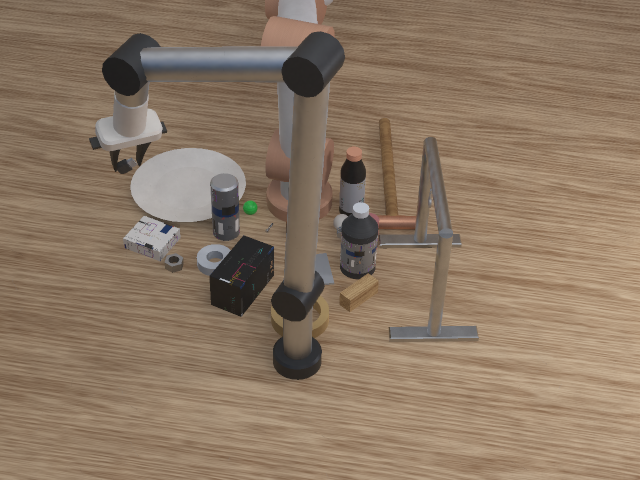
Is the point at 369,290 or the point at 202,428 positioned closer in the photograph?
the point at 202,428

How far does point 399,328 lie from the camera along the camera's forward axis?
2163 mm

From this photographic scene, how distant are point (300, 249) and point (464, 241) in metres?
0.559

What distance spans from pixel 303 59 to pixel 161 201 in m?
0.855

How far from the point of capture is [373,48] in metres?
2.843

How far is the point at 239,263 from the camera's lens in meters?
2.185

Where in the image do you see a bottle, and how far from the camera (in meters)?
[358, 243], 2.208 meters

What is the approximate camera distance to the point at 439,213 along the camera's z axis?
6.625 ft

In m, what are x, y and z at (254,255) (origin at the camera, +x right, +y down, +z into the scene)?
(-0.120, 0.028, 2.202)

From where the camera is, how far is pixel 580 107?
2687 millimetres

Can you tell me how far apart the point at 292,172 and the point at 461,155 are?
32.80 inches

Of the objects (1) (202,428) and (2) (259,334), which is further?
(2) (259,334)

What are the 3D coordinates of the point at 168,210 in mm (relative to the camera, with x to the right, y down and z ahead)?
(-301, -59, 2388)

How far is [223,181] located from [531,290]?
2.017ft

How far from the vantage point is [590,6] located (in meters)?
3.001

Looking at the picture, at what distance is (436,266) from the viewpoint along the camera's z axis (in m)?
2.040

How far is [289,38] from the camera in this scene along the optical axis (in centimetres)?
210.4
